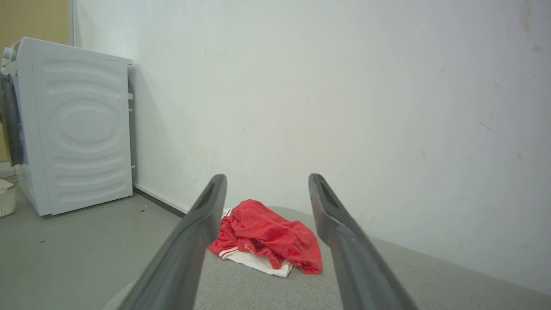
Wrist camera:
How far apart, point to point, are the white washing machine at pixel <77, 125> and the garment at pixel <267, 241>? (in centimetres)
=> 124.0 cm.
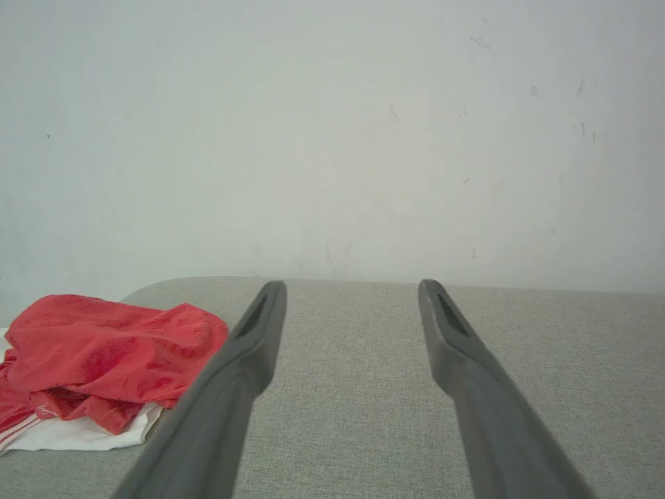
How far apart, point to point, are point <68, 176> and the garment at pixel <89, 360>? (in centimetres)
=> 55.0 cm.
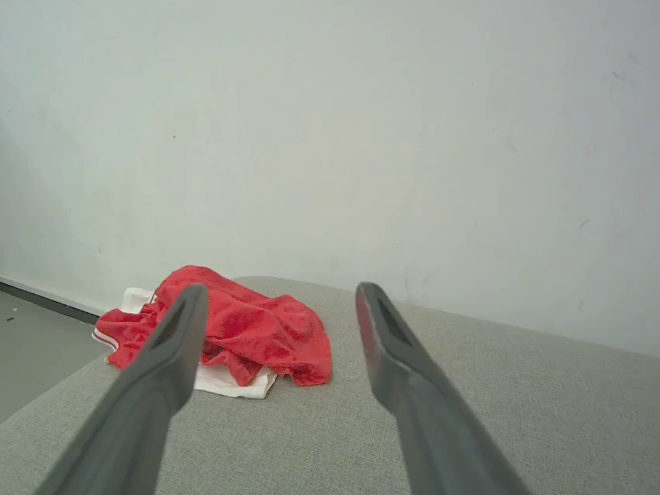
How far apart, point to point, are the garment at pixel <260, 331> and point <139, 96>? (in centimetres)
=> 66.5 cm.
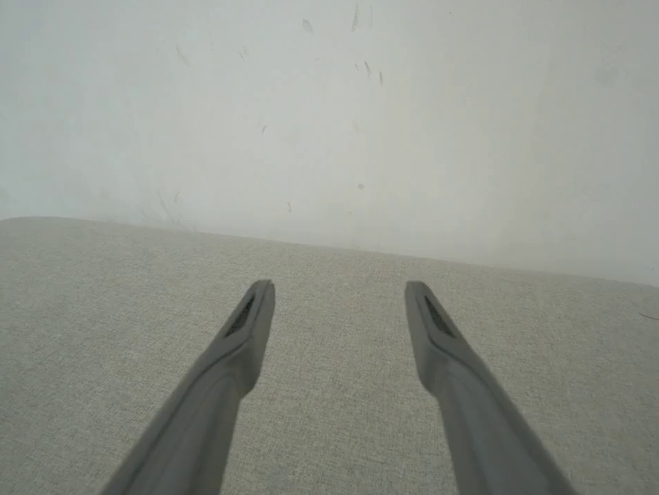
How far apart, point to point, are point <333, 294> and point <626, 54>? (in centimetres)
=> 41.8 cm.
